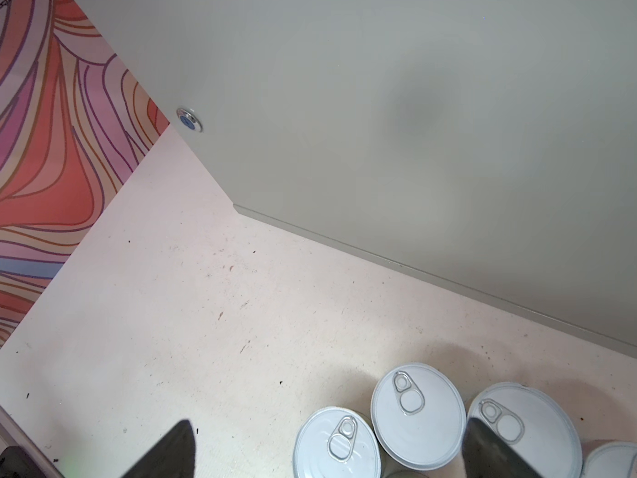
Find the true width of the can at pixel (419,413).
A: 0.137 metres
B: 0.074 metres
B
